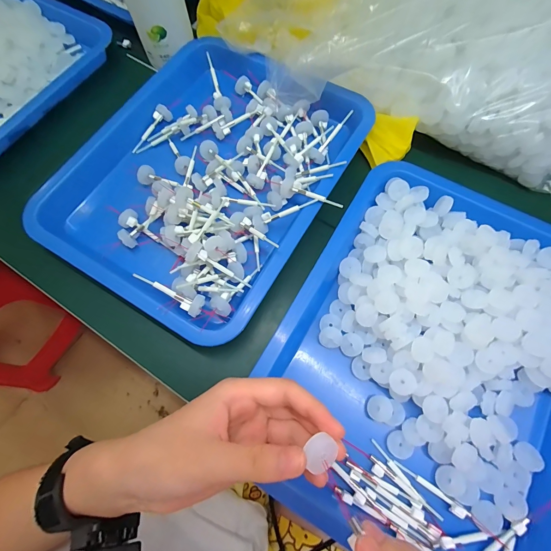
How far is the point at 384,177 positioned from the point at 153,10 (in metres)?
0.33

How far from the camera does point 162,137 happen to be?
1.231 ft

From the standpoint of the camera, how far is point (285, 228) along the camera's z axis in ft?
1.04

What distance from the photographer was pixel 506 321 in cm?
27.1

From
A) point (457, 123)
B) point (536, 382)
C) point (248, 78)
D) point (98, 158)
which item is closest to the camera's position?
point (536, 382)

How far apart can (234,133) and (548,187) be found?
13.98 inches

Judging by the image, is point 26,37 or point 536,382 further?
point 26,37

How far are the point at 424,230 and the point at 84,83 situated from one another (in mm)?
478

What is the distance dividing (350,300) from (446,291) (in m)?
0.08

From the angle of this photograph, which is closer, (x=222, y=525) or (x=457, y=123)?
(x=457, y=123)

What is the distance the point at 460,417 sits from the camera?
0.25 meters

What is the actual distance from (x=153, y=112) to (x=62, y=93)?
0.13m

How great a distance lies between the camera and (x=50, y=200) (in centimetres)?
32.6

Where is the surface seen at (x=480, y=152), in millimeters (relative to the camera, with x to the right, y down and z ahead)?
(226, -135, 341)

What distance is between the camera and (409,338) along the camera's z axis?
262 mm

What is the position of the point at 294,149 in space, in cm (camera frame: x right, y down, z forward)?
(2.1, -14.4, 35.3)

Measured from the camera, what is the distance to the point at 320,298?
0.31m

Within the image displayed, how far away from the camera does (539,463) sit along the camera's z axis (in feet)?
0.81

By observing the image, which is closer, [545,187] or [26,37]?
[545,187]

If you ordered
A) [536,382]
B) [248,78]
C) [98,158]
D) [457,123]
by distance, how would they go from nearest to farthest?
[536,382], [457,123], [98,158], [248,78]

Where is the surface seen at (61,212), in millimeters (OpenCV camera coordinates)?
(-234, -69, 338)

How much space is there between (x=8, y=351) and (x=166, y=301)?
1.13 metres

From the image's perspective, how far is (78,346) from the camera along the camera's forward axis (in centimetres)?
106.7
